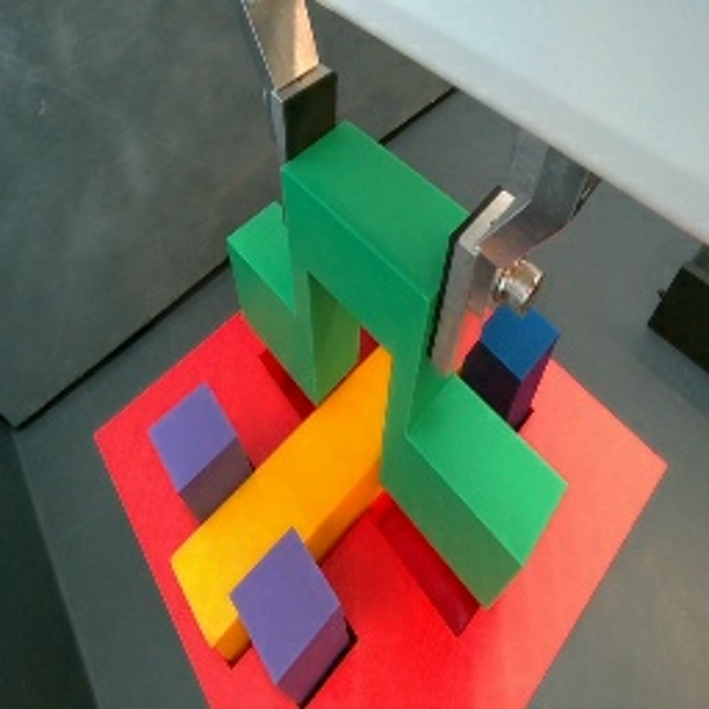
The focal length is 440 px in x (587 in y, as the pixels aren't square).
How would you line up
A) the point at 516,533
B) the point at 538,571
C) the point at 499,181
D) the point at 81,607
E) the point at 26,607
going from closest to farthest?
the point at 516,533 → the point at 538,571 → the point at 26,607 → the point at 81,607 → the point at 499,181

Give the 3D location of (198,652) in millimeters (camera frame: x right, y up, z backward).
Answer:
(-68, -102, -198)

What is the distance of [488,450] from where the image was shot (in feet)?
0.54

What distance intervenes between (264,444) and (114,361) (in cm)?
17.9

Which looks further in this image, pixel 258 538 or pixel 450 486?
pixel 258 538

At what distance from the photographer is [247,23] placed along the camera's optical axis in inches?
5.20

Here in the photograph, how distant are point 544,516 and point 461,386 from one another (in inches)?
1.87

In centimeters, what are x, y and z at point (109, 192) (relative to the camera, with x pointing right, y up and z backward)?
(-18.6, 9.8, -33.9)

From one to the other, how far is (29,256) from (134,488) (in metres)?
0.18

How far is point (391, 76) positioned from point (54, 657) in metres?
0.45

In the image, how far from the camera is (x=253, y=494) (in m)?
0.20

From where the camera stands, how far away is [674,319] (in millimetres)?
314

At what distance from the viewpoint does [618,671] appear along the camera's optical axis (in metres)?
0.23

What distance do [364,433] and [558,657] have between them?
0.15 m

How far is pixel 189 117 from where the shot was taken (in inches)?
14.25

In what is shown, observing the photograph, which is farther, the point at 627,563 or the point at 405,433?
the point at 627,563

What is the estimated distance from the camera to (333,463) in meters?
0.21

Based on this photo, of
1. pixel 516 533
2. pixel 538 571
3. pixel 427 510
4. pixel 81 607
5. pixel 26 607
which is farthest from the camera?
pixel 81 607

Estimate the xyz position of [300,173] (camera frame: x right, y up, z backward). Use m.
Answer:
(-0.015, 0.046, -0.144)

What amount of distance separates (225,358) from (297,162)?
5.89 inches

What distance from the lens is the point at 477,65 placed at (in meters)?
0.07

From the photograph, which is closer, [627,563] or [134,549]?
[627,563]

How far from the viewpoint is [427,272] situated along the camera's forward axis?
0.12 metres
